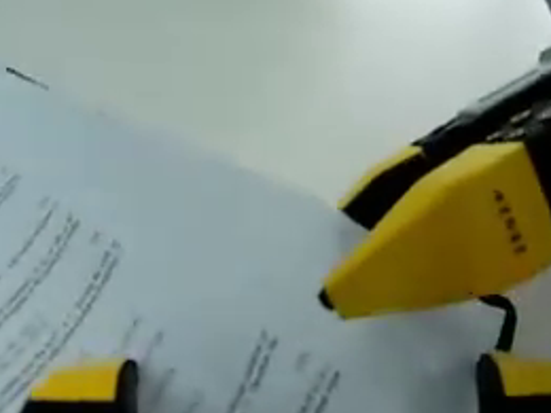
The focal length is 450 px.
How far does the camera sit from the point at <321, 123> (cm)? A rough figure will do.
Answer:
22 cm
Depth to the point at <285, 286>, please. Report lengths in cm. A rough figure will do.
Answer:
15 cm
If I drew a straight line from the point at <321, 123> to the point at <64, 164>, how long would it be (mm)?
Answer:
127 mm
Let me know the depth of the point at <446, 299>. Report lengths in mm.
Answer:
84 mm
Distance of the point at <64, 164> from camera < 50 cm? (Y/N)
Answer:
Y
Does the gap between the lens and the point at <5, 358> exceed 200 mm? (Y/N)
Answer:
N
